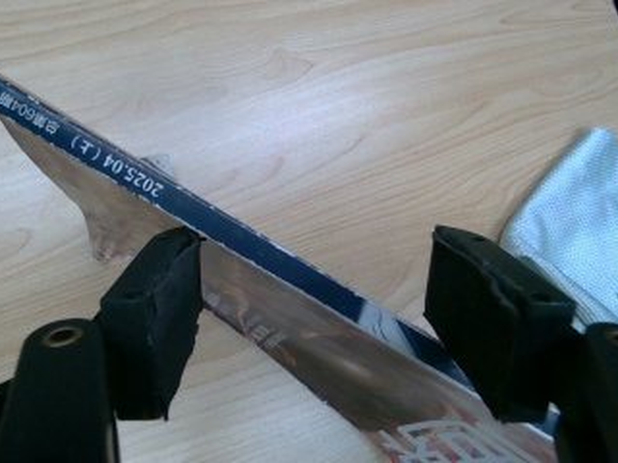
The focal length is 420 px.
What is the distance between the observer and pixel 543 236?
33.2cm

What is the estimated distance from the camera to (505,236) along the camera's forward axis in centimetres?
32.5

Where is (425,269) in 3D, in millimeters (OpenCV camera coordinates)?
(83, 27, 310)

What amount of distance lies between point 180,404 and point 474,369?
0.711 ft

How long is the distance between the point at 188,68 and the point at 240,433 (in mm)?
244

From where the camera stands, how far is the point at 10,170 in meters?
0.243

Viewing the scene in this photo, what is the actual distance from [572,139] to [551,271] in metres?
0.120

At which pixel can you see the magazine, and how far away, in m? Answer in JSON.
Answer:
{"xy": [58, 132], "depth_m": 0.086}

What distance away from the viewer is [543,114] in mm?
358

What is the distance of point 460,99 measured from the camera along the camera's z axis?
338 mm

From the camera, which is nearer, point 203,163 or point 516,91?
point 203,163

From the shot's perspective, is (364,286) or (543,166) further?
(543,166)

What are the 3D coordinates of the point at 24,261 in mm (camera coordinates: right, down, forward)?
(-172, 18, 239)

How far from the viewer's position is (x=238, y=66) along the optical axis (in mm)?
292

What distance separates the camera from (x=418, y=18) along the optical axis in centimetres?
33.8

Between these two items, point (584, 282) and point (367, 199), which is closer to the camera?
point (367, 199)

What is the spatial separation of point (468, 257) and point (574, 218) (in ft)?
1.027

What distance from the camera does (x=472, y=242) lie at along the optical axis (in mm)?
93
